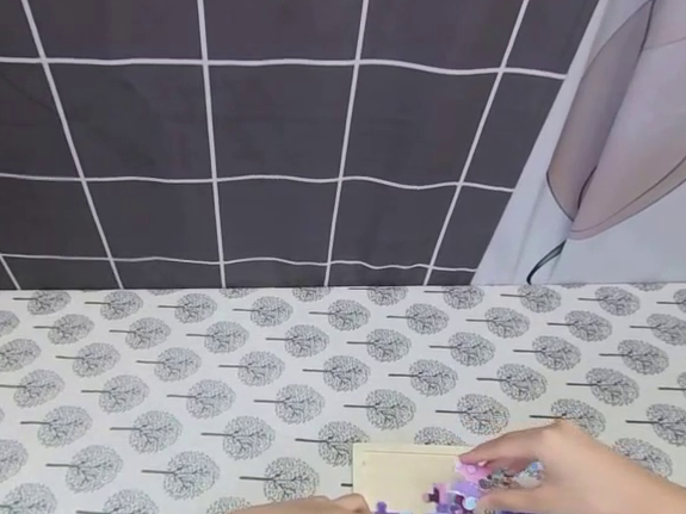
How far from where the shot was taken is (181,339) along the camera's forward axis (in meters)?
0.600

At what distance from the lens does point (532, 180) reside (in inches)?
23.22

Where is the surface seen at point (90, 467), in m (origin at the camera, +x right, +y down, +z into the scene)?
(-0.226, 0.210, 0.470)

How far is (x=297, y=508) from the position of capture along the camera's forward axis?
0.354m

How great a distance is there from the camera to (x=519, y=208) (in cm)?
61.4

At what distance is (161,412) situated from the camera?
0.525 meters

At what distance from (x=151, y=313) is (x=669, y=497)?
0.513 meters

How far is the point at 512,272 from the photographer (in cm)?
67.7

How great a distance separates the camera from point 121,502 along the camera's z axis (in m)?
0.448

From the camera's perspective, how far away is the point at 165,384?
552 millimetres

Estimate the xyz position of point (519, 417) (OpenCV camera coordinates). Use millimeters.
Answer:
(171, 175, 548)

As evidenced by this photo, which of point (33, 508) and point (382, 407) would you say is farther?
point (382, 407)

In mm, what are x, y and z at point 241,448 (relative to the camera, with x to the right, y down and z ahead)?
(-94, 198, 500)

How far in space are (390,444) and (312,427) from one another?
0.245 ft

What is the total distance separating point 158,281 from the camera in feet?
2.131

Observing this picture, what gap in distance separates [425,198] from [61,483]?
1.515 feet

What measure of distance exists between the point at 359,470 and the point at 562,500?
173 millimetres

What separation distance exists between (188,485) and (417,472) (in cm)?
20.4

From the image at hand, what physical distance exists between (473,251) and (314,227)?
186 millimetres
